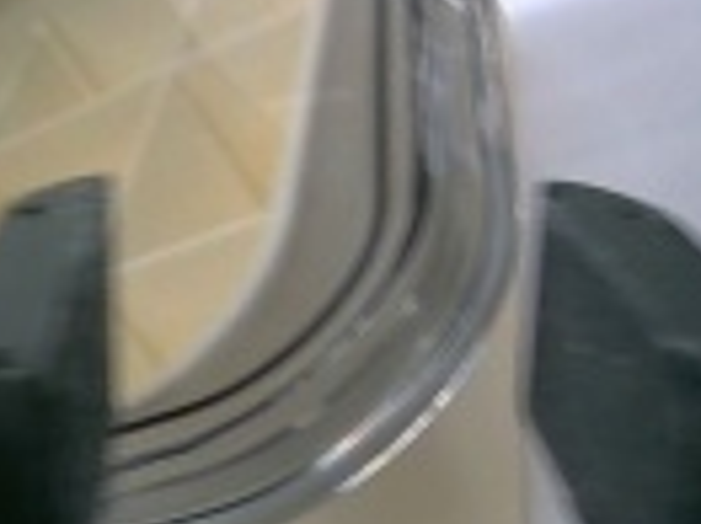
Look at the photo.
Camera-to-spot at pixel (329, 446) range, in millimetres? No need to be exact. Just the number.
120
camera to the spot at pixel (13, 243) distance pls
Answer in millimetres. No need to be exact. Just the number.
88
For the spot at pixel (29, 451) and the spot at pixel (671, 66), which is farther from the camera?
spot at pixel (671, 66)
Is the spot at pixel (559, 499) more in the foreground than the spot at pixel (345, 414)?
No.
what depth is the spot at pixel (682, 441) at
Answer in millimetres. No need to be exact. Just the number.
76
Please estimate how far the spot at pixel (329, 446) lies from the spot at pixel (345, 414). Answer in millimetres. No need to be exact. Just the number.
4
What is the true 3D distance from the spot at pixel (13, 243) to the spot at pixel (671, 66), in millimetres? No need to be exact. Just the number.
179
